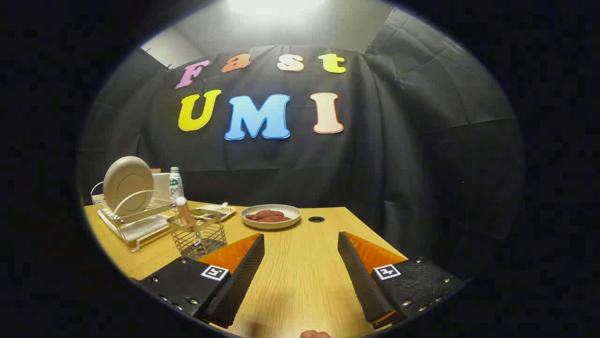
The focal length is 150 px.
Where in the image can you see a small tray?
(221, 209)

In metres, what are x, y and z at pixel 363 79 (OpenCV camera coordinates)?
(0.393, -0.726, 0.775)

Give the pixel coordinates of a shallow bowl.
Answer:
(270,216)

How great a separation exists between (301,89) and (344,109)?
287 mm

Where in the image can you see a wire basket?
[198,236]

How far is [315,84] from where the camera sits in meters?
0.787

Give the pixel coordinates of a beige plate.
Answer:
(127, 185)

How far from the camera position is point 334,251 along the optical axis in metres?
0.273

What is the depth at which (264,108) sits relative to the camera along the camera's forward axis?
2.465ft

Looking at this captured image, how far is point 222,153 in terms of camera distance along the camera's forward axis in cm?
72.6

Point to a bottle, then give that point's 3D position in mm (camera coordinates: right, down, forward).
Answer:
[175,183], at (-498, 38, 435)

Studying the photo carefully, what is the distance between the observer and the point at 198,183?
2.315 ft

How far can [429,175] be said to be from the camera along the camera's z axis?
1.719ft

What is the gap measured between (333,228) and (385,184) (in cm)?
49.5

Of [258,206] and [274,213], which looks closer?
[274,213]

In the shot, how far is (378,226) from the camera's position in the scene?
76.7 cm

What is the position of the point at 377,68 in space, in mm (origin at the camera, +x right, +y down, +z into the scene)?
(495, -830, 706)

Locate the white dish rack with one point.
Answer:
(136, 225)

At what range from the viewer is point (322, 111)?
0.782 metres

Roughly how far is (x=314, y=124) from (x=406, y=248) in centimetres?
88.6

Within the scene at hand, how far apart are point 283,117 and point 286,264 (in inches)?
29.89

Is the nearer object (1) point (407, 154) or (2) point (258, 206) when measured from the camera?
(2) point (258, 206)

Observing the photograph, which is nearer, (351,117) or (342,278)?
(342,278)
